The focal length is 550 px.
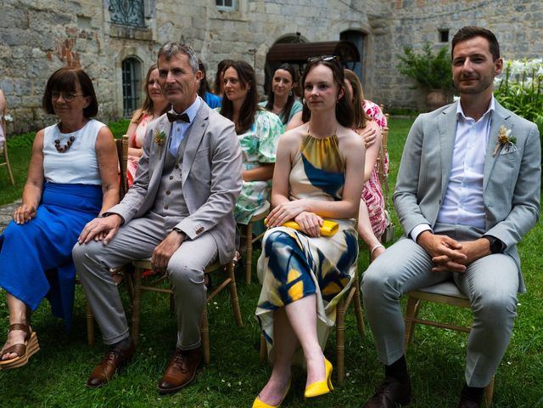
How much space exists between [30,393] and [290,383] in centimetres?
129

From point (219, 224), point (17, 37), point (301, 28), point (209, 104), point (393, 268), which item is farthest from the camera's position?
point (301, 28)

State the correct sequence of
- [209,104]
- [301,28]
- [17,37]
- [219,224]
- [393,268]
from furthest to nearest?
[301,28], [17,37], [209,104], [219,224], [393,268]

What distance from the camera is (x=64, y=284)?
3055 mm

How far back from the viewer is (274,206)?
10.0 ft

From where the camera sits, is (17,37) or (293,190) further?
(17,37)

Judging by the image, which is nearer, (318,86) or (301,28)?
(318,86)

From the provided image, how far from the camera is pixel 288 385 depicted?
104 inches

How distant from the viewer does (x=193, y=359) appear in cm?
291

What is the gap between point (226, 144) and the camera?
307cm

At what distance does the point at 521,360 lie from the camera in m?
3.01

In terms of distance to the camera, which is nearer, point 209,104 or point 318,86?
point 318,86

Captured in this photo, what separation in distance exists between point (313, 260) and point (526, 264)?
2.55 meters

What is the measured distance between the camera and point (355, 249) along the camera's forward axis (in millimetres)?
2889

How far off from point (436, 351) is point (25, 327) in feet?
7.32

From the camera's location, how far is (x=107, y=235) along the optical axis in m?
2.94

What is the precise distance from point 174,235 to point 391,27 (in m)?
16.3

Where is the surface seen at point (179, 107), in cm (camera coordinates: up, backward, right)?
(55, -313, -53)

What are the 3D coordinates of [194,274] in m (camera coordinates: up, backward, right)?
(-0.35, -2.73, -0.38)

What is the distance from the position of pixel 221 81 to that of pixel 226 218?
199 cm

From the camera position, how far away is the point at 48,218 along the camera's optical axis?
3096 millimetres

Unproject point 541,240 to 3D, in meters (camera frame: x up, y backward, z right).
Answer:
(-0.33, -4.93, 2.44)

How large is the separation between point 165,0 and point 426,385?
37.1ft
